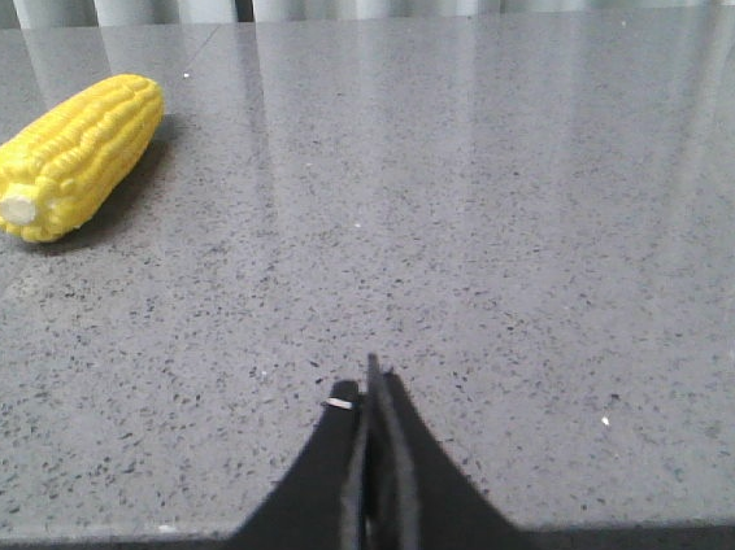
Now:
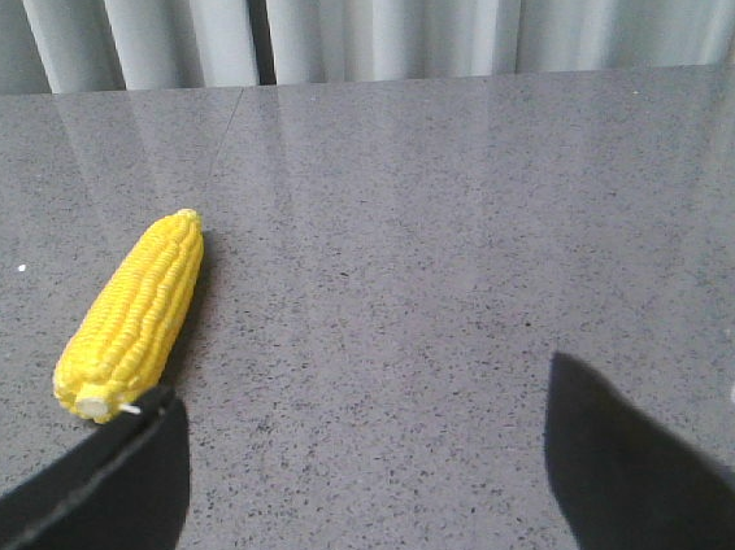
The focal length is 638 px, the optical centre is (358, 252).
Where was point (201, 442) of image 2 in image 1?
[146, 261]
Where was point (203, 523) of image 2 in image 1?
[139, 322]
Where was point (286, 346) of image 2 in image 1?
[249, 192]
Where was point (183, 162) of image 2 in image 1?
[151, 70]
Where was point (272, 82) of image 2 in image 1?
[250, 20]
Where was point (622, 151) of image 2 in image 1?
[612, 59]
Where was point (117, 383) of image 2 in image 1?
[47, 180]
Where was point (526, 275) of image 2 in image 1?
[514, 140]
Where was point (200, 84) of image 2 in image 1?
[176, 22]
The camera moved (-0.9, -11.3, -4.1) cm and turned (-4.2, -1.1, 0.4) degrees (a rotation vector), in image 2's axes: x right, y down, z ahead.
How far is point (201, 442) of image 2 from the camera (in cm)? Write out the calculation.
Same point in image 1: (146, 261)
Lens distortion: small
Corrected for the turn = (146, 261) rotated by (4.2, 1.1, -0.4) degrees = (159, 216)
Parallax in y = 216 - 442 = -226 px
Pixels from centre = 216 - 252 = -36 px
Depth = (focal length · move down - pixels from centre · move ahead) / parallax = (638 · (-11.3) - (-36) · (-4.1)) / (-226) = (-7209.4 - 147.6) / (-226) = -7357 / (-226) = 32.6 cm
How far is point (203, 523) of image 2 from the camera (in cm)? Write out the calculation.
Same point in image 1: (139, 322)
Lens distortion: small
Corrected for the turn = (139, 322) rotated by (4.2, 1.1, -0.4) degrees = (154, 276)
Parallax in y = 276 - 523 = -247 px
Pixels from centre = 276 - 252 = 24 px
Depth = (focal length · move down - pixels from centre · move ahead) / parallax = (638 · (-11.3) - 24 · (-4.1)) / (-247) = (-7209.4 - (-98.4)) / (-247) = -7111 / (-247) = 28.8 cm
